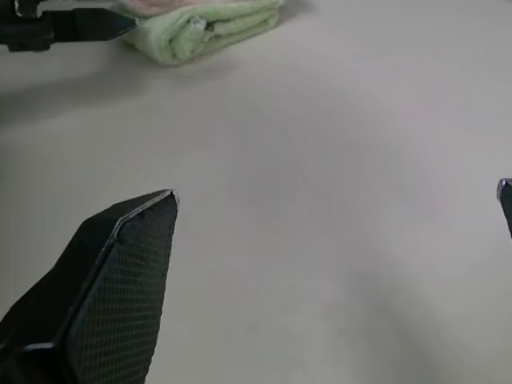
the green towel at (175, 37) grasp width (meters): 0.04
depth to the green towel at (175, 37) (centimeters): 42
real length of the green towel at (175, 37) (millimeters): 148
